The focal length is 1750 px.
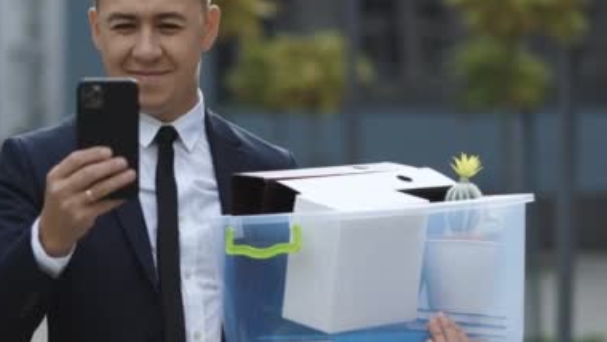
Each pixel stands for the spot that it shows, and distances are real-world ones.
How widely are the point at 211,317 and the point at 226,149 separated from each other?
1.04 feet

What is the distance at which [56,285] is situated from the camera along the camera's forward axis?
2.73 metres

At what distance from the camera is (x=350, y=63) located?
1785 cm

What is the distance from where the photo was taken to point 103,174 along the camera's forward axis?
239 cm

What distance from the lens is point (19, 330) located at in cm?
264

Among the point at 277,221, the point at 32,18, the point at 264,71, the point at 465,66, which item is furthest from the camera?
the point at 32,18

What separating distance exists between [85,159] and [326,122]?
133 ft

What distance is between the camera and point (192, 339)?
274 cm

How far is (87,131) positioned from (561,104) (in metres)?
7.48

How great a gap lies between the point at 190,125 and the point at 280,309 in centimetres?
38

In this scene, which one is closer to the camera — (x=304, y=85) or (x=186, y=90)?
(x=186, y=90)

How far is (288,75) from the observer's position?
108 feet

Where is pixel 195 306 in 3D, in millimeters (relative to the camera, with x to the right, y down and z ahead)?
(-170, 212, 2747)

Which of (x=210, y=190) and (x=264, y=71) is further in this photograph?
(x=264, y=71)

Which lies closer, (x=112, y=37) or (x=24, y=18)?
(x=112, y=37)

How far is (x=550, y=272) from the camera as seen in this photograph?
30922 mm

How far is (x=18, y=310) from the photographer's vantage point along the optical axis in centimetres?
260

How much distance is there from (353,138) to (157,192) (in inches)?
575

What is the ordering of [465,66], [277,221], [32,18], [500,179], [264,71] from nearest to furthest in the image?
[277,221] → [465,66] → [264,71] → [500,179] → [32,18]

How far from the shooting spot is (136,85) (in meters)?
2.53

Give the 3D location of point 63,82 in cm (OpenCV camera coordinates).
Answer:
(-605, -223, 4374)

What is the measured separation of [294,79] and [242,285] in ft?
99.3

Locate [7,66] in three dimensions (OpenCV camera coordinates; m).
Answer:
(-8.83, -3.12, 51.79)
